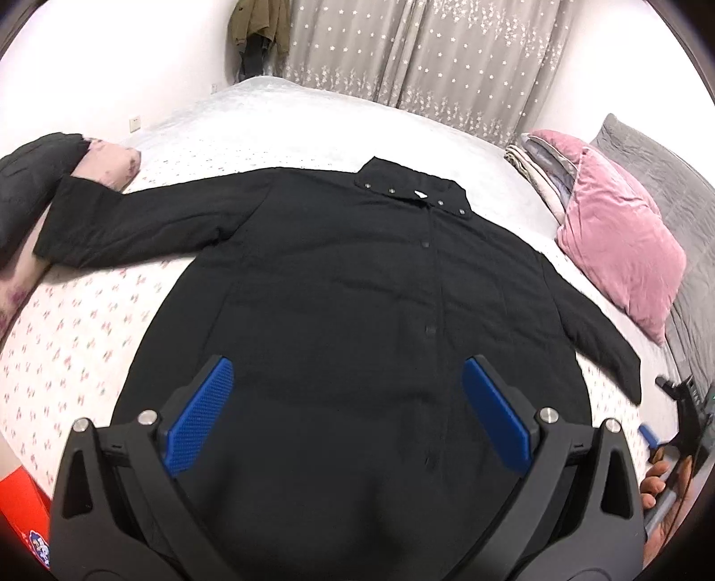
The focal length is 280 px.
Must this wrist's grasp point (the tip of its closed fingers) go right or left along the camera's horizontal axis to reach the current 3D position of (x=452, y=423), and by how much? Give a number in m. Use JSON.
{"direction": "right", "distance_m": 0.100}

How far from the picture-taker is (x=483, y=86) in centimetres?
161.5

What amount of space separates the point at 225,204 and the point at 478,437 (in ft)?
1.326

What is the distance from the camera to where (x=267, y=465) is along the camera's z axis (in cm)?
17.8

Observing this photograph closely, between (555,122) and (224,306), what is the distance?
2671 millimetres

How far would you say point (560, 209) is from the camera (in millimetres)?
724

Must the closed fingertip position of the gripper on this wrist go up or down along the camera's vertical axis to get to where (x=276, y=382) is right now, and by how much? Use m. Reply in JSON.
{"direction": "down", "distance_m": 0.052}

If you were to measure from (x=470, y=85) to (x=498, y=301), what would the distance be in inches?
88.75

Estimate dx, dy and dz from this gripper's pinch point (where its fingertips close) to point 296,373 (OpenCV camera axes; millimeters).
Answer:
(-45, 45, 105)

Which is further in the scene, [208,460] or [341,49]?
[341,49]

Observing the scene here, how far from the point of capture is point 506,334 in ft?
0.987

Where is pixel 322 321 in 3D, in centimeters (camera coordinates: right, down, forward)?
(-2.5, 3.7, 27.4)

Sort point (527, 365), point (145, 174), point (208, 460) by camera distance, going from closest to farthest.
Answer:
1. point (208, 460)
2. point (527, 365)
3. point (145, 174)

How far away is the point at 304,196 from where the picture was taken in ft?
1.257

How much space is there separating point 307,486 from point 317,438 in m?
0.043

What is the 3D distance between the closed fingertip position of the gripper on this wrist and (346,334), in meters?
0.139

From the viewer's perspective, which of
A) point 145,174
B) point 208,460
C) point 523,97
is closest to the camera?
point 208,460

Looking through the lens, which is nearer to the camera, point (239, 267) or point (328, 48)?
point (239, 267)

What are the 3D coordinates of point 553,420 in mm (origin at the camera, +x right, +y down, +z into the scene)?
(66, 43, 61)

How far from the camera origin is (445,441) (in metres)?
0.212

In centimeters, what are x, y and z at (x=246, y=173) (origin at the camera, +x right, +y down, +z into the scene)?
(-16.0, -17.6, 39.2)

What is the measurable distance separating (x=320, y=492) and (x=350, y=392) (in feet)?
0.311

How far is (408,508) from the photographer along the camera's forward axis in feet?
0.549

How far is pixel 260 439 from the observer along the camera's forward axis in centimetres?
19.1

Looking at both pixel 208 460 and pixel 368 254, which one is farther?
pixel 368 254

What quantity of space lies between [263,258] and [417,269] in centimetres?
18.8

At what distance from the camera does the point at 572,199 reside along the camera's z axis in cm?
56.3
